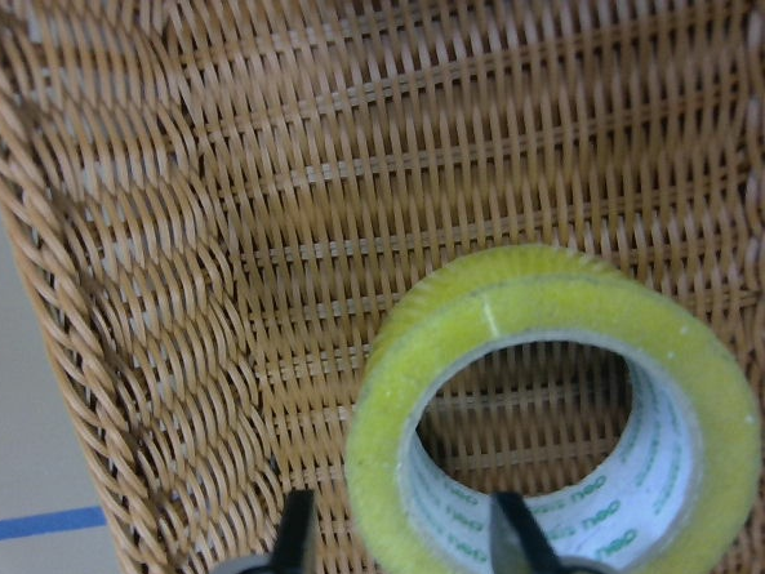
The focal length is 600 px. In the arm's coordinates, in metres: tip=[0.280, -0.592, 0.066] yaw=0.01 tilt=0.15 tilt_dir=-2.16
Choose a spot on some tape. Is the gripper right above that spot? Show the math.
Tape: pixel (659, 510)
Going straight down, the gripper lands at: (402, 489)
Gap right in the image ≈ 0.078 m
Gap up in the image ≈ -0.010 m
Image right, in the arm's axes = (cos(yaw), sin(yaw)) = (cos(0.01), sin(0.01)) = (1.000, 0.010)
Image up, in the arm's axes = (-sin(yaw), cos(yaw)) = (-0.010, 1.000)
Move = gap right * image right + gap up * image up = 0.078 * (1.000, 0.010) + (-0.010) * (-0.010, 1.000) = (0.078, -0.009) m
Goal = tip + move = (0.280, -0.592) + (0.078, -0.009) = (0.358, -0.601) m
Distance to move = sqrt(0.078^2 + (-0.009)^2) = 0.079 m
Lined up (within 0.02 m)? 0.079 >= 0.02, so no
